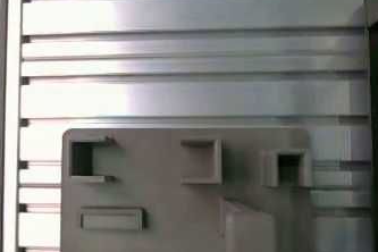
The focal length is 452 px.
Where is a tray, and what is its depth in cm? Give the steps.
Location: (186, 211)
Edges: (60, 244), (313, 244)
Apparent size = 313 - 60 = 253 px
Real size ~ 22.0 cm
Distance = focal length * real size / apparent size = 452 * 22.0 / 253 = 39.3 cm
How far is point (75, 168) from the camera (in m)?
0.392
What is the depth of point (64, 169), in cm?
39.9
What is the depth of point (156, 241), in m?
0.397
